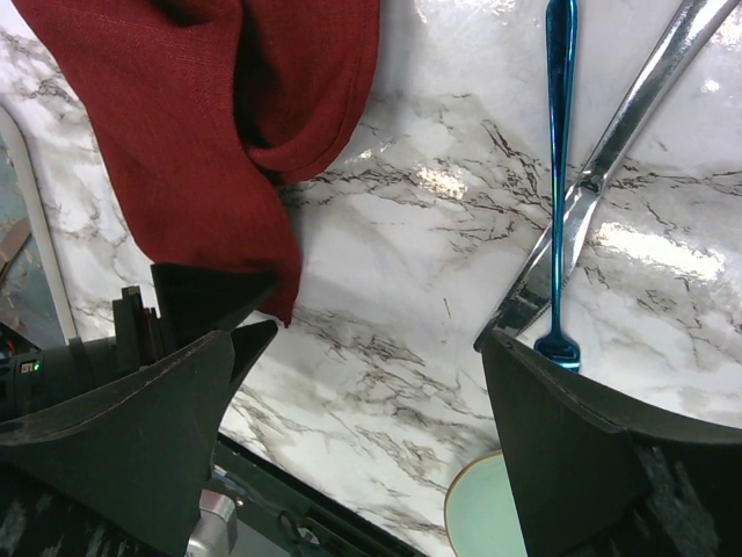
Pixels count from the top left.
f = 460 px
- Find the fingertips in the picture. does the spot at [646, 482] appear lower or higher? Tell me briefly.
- In the picture, the spot at [646, 482] appears lower than the fingertips.
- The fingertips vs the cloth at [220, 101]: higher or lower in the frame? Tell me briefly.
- The fingertips are lower in the frame.
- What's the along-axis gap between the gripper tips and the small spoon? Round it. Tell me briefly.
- 2 in or so.
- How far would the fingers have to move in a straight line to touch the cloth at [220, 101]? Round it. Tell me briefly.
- Approximately 5 in.
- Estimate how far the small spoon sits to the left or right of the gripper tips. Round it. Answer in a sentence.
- I'd say 4 in to the right.
